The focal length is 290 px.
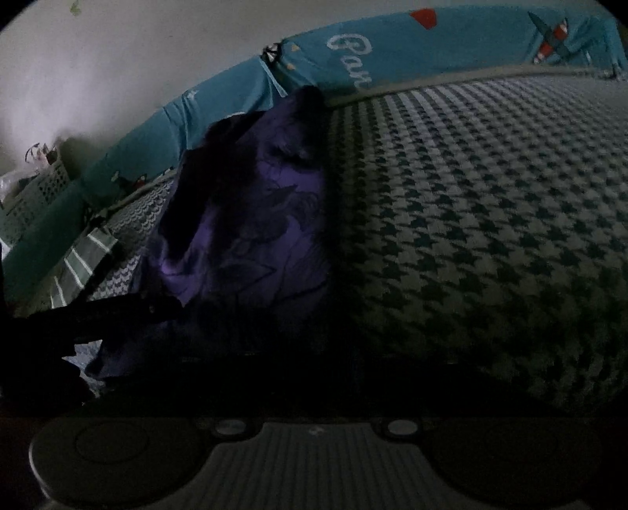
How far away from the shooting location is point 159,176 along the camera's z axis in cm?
61.3

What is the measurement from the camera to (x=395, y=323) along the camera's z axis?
0.156 meters

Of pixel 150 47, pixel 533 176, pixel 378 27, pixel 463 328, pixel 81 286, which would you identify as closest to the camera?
pixel 463 328

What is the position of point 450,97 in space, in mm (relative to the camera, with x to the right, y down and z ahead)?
(207, -267, 355)

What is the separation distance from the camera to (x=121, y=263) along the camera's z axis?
394mm

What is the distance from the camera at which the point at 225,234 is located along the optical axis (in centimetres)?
25.4

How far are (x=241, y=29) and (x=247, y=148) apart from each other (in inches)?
16.59

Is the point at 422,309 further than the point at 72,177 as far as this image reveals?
No

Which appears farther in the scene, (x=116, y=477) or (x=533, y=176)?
(x=533, y=176)

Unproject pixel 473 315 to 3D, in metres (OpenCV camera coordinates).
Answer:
(0.084, 0.023, 0.138)

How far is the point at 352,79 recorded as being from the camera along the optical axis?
1.546ft

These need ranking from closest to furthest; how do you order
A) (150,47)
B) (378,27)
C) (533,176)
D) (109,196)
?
1. (533,176)
2. (378,27)
3. (150,47)
4. (109,196)

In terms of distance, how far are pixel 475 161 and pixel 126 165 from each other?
79.5cm

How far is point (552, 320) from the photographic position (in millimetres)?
115

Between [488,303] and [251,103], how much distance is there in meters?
0.579

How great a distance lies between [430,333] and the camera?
144mm

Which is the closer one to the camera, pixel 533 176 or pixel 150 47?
pixel 533 176

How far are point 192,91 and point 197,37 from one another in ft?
0.537

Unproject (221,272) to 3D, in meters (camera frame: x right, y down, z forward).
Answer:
(-0.073, 0.001, 0.218)

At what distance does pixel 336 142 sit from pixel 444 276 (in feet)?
0.885

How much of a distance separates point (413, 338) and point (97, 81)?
0.983m

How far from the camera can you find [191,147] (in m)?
0.591

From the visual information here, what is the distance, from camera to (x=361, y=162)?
11.92 inches
